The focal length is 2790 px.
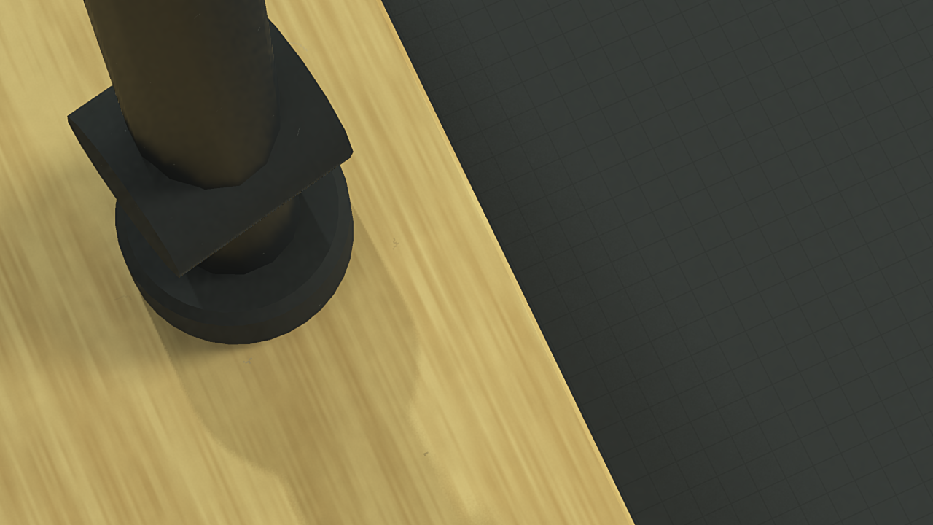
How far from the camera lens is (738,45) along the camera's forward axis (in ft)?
6.423

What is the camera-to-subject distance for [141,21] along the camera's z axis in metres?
0.746

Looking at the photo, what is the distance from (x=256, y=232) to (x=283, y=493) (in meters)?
0.108

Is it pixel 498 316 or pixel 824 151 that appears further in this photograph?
pixel 824 151

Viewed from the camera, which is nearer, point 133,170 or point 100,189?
point 133,170

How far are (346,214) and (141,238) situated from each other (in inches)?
2.94

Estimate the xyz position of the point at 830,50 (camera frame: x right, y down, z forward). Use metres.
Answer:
(0.256, -0.149, 1.956)

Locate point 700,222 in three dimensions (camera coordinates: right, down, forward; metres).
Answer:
(0.161, -0.027, 1.922)

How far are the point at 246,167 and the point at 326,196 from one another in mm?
119

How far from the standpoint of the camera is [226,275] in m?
1.005

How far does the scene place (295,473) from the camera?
102.0cm

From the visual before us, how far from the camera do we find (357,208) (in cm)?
104.8

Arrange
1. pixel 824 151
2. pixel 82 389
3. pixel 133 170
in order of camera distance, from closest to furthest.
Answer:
pixel 133 170, pixel 82 389, pixel 824 151

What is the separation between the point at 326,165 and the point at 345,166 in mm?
126

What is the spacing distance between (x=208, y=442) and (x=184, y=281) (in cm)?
6.3

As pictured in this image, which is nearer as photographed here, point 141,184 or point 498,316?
point 141,184

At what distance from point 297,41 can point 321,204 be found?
8.5cm

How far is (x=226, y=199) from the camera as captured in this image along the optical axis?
908mm

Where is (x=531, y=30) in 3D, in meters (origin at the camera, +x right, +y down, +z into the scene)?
(0.045, -0.163, 1.962)

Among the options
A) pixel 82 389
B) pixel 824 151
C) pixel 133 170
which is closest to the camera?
pixel 133 170

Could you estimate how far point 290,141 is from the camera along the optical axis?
0.910 meters

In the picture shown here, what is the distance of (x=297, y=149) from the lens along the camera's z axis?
2.994ft

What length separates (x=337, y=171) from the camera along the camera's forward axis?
3.339 ft
